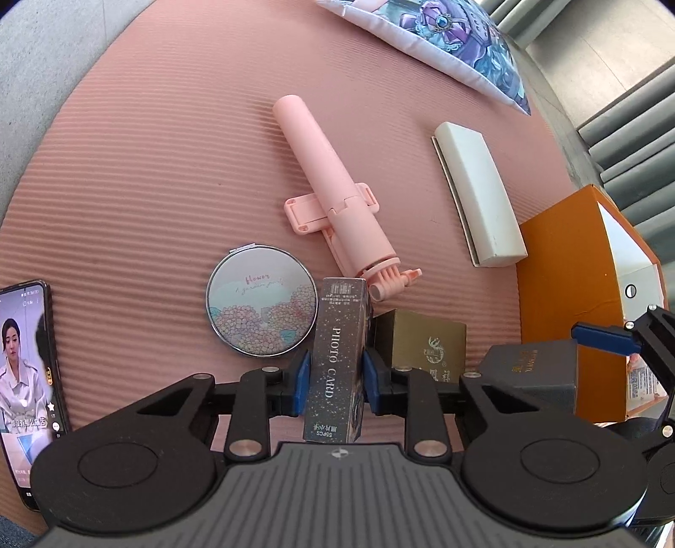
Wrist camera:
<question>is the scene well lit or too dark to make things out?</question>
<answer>well lit</answer>
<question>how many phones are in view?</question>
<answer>one</answer>
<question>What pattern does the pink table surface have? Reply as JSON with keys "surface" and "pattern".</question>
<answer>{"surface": "pink tabletop", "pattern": "ribbed parallel lines"}</answer>
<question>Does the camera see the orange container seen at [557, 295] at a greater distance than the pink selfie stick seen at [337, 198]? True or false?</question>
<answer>True.</answer>
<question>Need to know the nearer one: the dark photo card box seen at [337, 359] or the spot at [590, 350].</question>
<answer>The dark photo card box seen at [337, 359].</answer>
